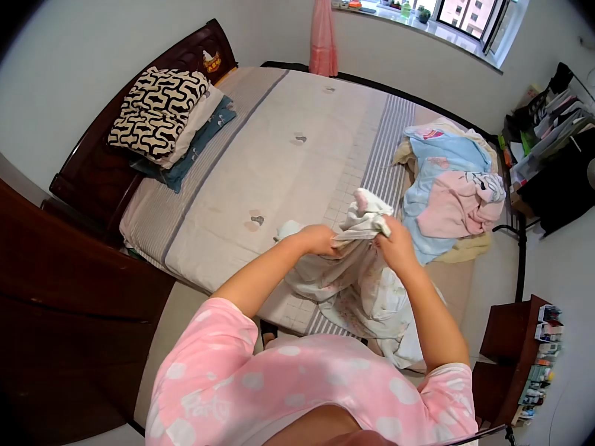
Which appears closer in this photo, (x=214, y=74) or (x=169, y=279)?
(x=169, y=279)

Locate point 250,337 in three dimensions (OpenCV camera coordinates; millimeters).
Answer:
(-82, 196, 350)

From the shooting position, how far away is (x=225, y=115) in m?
1.453

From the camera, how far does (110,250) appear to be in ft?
3.624

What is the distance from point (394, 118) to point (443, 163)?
74.2 cm

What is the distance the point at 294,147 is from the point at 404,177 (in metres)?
0.700

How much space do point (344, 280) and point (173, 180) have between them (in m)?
1.171

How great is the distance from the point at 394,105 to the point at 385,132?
347 millimetres

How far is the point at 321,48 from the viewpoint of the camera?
1.741 metres

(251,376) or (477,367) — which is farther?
(477,367)

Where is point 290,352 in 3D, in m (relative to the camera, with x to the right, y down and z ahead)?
(-0.013, 0.198, 0.311)

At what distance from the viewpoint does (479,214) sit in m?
0.881

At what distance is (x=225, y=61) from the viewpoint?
1.600m

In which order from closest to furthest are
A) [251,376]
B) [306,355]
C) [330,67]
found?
[251,376], [306,355], [330,67]

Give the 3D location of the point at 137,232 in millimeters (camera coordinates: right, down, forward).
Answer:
(-1048, 53, 1220)

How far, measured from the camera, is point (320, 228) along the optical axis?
0.551 meters

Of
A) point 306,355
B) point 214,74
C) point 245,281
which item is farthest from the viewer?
point 214,74

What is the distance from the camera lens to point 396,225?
0.398 meters

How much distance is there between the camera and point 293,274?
84.3 centimetres

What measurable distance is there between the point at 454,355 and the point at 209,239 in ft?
3.905

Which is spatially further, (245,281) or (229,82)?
(229,82)

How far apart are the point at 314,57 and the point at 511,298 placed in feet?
9.848

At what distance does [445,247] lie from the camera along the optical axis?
3.189ft
